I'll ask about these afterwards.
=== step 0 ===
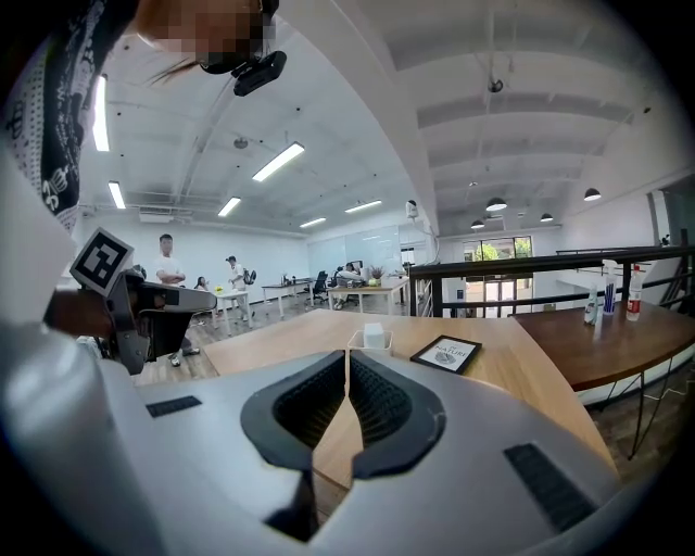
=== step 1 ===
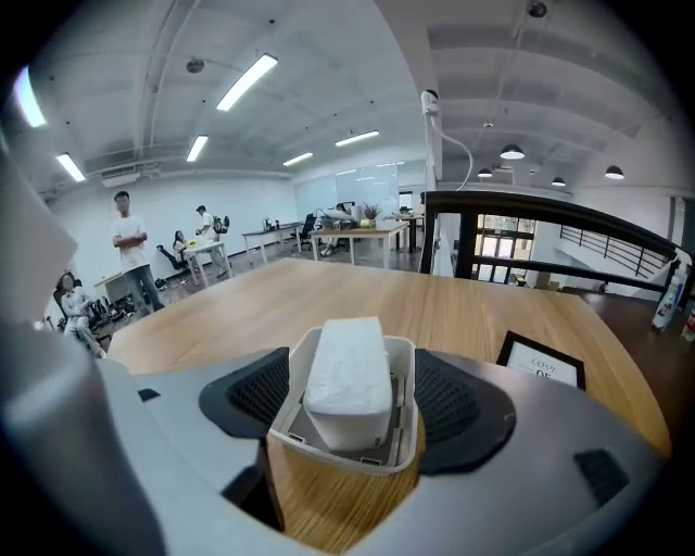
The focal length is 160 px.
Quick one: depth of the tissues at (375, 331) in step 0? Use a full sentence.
The tissues at (375, 331) in step 0 appears at a camera distance of 46 cm.
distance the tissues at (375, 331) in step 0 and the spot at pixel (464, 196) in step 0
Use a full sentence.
The 3D distance between the tissues at (375, 331) in step 0 and the spot at pixel (464, 196) in step 0 comes to 650 cm.
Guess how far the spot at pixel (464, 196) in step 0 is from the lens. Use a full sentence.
The spot at pixel (464, 196) in step 0 sits 475 cm from the camera.
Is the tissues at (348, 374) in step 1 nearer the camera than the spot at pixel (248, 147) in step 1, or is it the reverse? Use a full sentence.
Measured from the camera, the closer of the tissues at (348, 374) in step 1 and the spot at pixel (248, 147) in step 1 is the tissues at (348, 374) in step 1.
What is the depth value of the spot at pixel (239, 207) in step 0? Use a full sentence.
The camera is separated from the spot at pixel (239, 207) in step 0 by 485 cm.
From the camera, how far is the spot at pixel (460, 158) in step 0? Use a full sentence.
The range from the camera to the spot at pixel (460, 158) in step 0 is 305 cm.
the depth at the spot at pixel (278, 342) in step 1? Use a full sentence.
The camera depth at the spot at pixel (278, 342) in step 1 is 26 cm.
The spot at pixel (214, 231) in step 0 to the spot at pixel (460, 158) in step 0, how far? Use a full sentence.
The distance of the spot at pixel (214, 231) in step 0 from the spot at pixel (460, 158) in step 0 is about 749 cm.
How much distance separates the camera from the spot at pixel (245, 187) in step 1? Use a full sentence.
The distance from the camera to the spot at pixel (245, 187) in step 1 is 462 cm.
